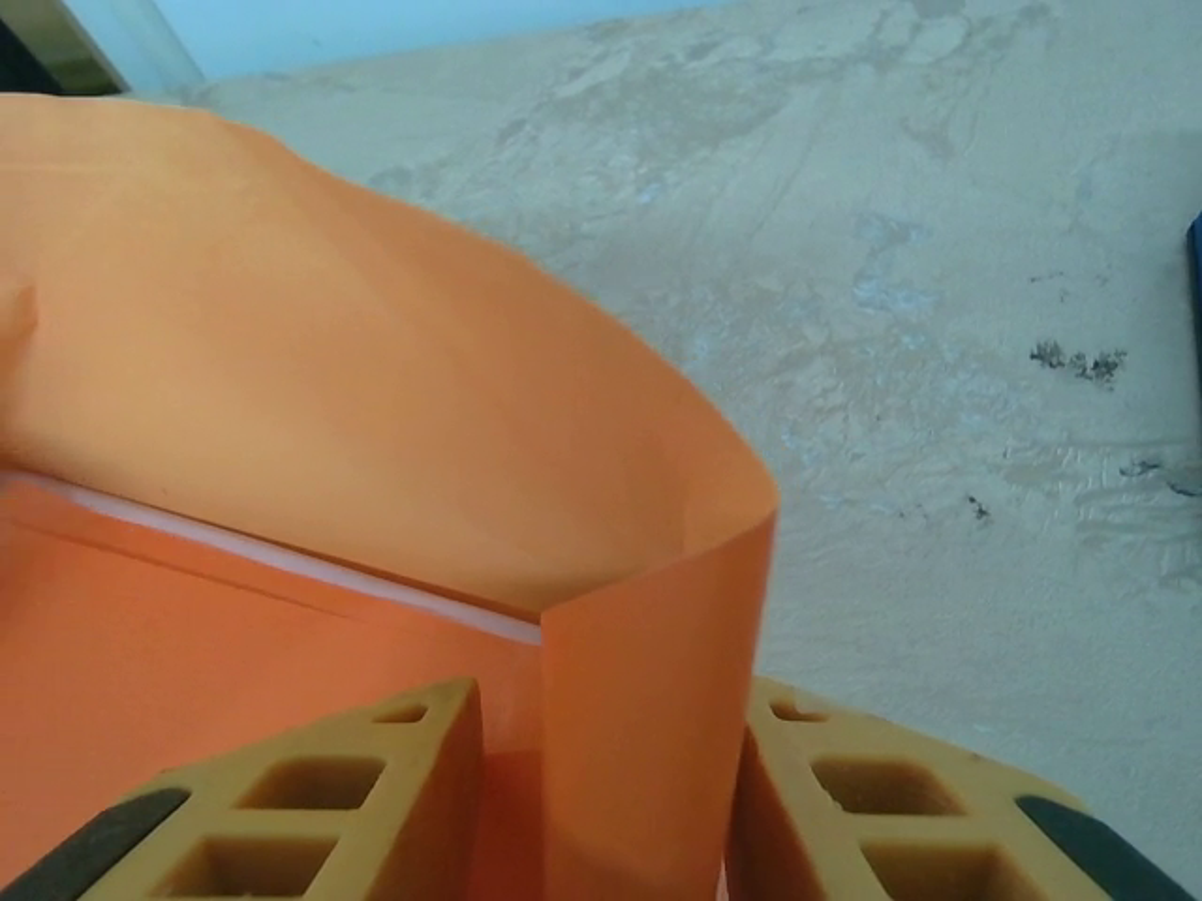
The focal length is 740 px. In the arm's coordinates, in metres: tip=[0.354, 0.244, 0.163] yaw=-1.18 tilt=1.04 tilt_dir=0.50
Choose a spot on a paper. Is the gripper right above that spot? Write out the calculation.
Paper: pixel (277, 355)
Where the gripper would land: (698, 827)
Error right in the picture ~ -0.044 m
Error up in the picture ~ 0.047 m
Picture right, in the arm's axes = (cos(yaw), sin(yaw)) = (cos(-1.18), sin(-1.18)) = (0.381, -0.925)
Picture up, in the arm's axes = (-sin(yaw), cos(yaw)) = (0.925, 0.381)
Move = error right * picture right + error up * picture up = -0.044 * (0.381, -0.925) + 0.047 * (0.925, 0.381) = (0.027, 0.059) m
New position = tip + move = (0.354, 0.244) + (0.027, 0.059) = (0.381, 0.303) m
Length of the move = sqrt(0.027**2 + 0.059**2) = 0.065 m
Lined up (within 0.02 m)? 0.065 >= 0.02, so no
